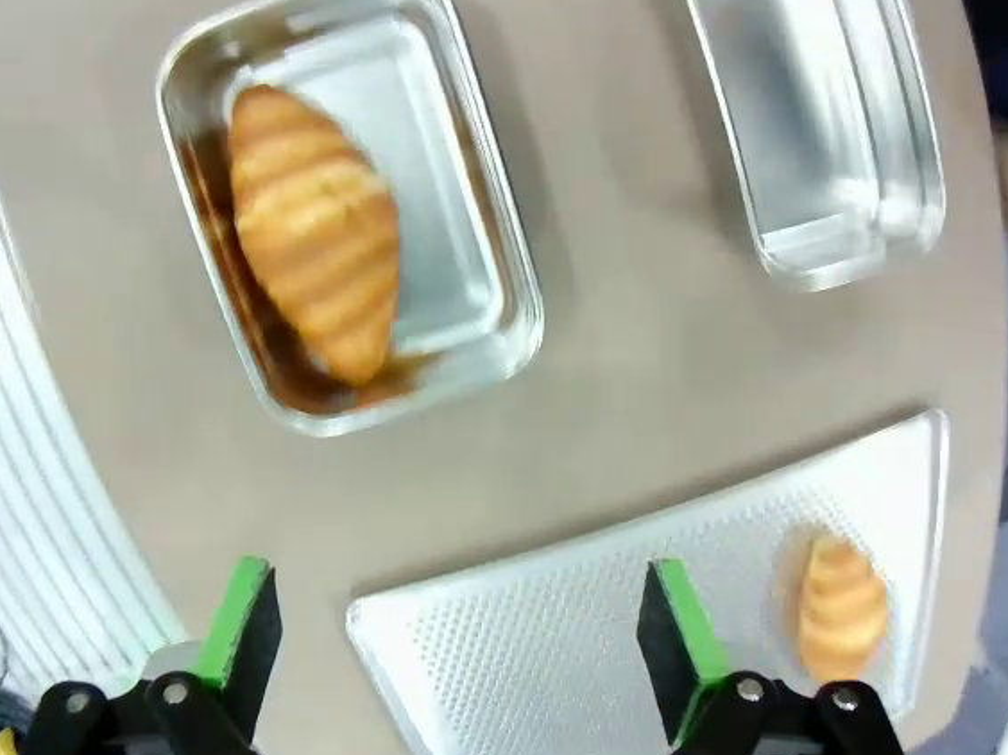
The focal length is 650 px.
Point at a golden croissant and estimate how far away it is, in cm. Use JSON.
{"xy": [316, 238], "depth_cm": 26.0}
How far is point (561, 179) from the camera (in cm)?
30.2
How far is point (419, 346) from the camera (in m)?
0.319
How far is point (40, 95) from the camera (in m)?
0.271
